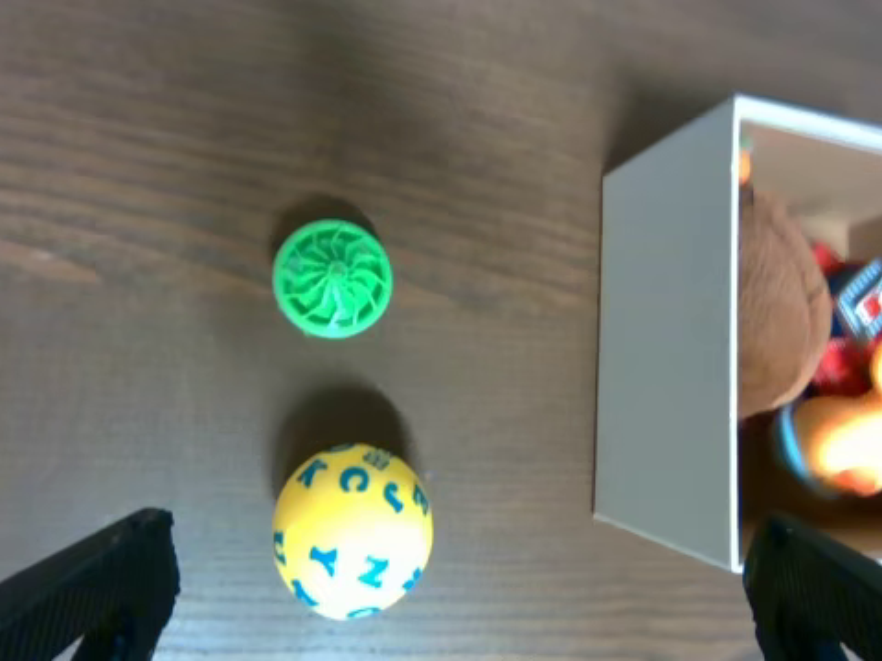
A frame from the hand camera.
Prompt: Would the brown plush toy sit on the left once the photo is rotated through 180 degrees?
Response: Yes.

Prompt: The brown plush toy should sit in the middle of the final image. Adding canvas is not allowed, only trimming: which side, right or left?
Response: Left.

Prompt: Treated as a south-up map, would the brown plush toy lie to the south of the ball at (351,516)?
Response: Yes.

